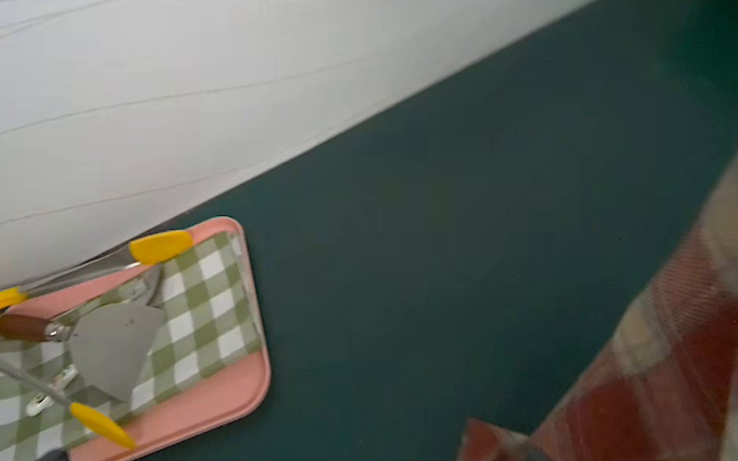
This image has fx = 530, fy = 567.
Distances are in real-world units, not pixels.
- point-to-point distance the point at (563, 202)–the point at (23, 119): 53.1 cm
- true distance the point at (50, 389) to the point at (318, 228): 30.3 cm
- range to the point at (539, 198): 54.1 cm
